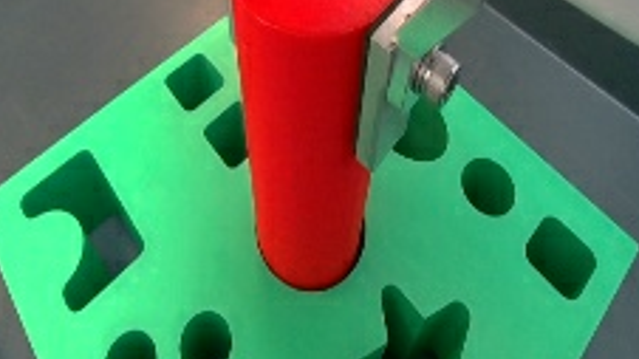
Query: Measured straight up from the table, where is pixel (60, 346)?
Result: Roughly 51 millimetres
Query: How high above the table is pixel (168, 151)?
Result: Roughly 51 millimetres
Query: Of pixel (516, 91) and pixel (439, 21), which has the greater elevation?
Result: Pixel (439, 21)
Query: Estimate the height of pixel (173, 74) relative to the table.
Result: Roughly 49 millimetres
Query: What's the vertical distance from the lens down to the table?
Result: Roughly 232 millimetres
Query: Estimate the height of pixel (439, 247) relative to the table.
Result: Roughly 50 millimetres
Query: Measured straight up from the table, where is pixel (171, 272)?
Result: Roughly 50 millimetres
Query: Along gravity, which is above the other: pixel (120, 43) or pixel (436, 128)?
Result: Pixel (436, 128)
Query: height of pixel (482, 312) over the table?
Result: Roughly 49 millimetres
